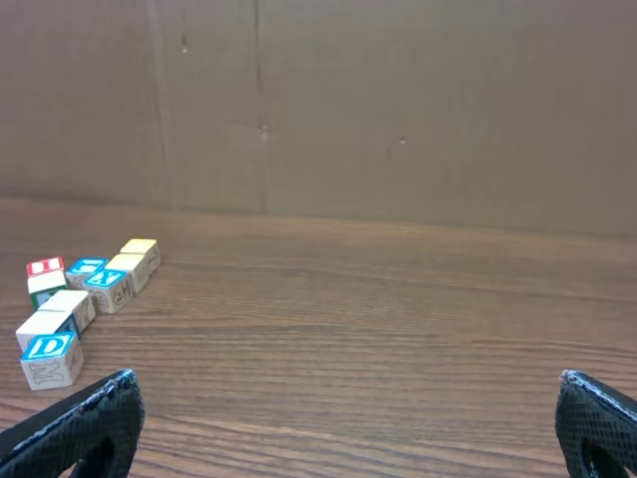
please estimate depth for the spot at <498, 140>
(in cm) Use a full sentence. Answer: The depth of the spot at <498, 140> is 55.5 cm.
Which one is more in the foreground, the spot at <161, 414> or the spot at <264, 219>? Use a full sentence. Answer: Between the spot at <264, 219> and the spot at <161, 414>, the nearer to the camera turns out to be the spot at <161, 414>.
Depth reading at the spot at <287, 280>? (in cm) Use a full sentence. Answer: The distance between the lens and the spot at <287, 280> is 48.1 cm.
